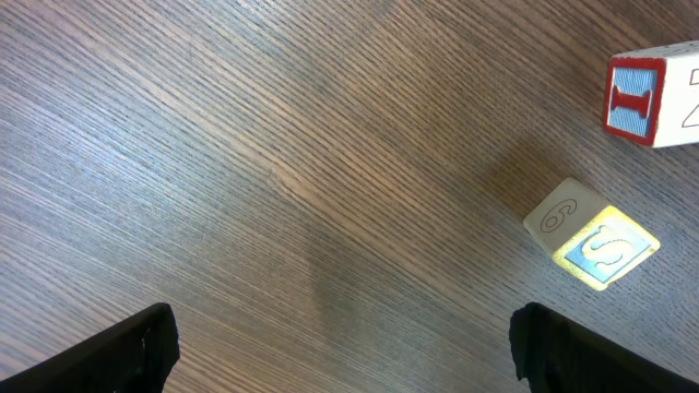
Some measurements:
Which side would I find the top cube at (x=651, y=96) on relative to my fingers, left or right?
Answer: right
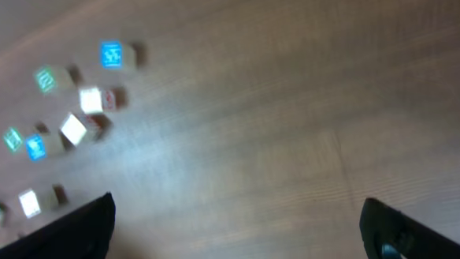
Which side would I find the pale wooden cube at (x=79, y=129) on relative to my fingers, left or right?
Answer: left
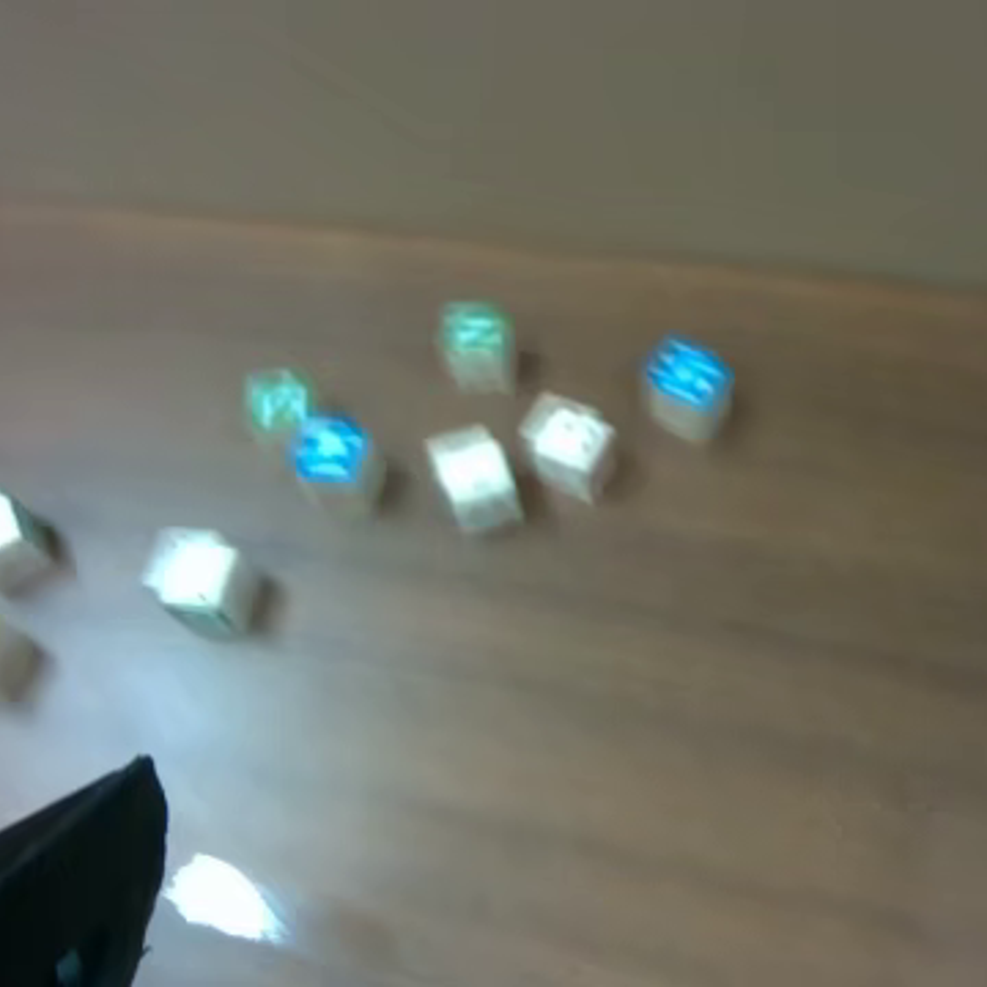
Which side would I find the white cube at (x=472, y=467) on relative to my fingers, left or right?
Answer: left
